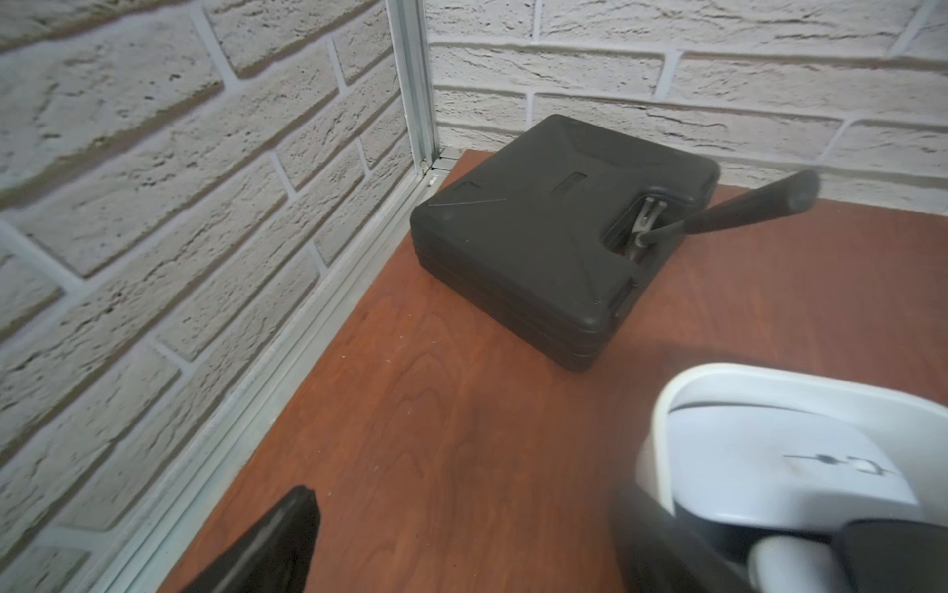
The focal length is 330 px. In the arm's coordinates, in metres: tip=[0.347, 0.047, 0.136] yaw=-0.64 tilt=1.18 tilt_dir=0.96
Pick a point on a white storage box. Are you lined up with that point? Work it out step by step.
White storage box: at (722, 381)
Spot straight below the gripper: (482, 554)
Error right in the picture: about 0.138 m
Error up in the picture: about 0.066 m
Picture right, in the arm's axes = (cos(yaw), sin(yaw)) = (cos(-0.64), sin(-0.64)) = (0.802, -0.597)
Picture up, in the arm's axes = (-sin(yaw), cos(yaw)) = (0.597, 0.802)
Move = error right * picture right + error up * picture up = 0.138 * (0.802, -0.597) + 0.066 * (0.597, 0.802) = (0.150, -0.029) m
Goal = tip + move = (0.347, 0.047) + (0.150, -0.029) = (0.497, 0.018) m
Length of the move = sqrt(0.150^2 + (-0.029)^2) = 0.153 m
Lined up (within 0.02 m)? 0.153 >= 0.02, so no
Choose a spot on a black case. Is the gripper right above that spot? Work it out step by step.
Black case: at (518, 235)
Spot straight below the gripper: (482, 554)
Error right in the picture: about 0.037 m
Error up in the picture: about 0.182 m
Picture right, in the arm's axes = (cos(yaw), sin(yaw)) = (cos(-0.64), sin(-0.64)) = (0.802, -0.597)
Picture up, in the arm's axes = (-sin(yaw), cos(yaw)) = (0.597, 0.802)
Move = error right * picture right + error up * picture up = 0.037 * (0.802, -0.597) + 0.182 * (0.597, 0.802) = (0.138, 0.124) m
Goal = tip + move = (0.347, 0.047) + (0.138, 0.124) = (0.485, 0.171) m
Length of the move = sqrt(0.138^2 + 0.124^2) = 0.186 m
Lined up (within 0.02 m)? 0.186 >= 0.02, so no
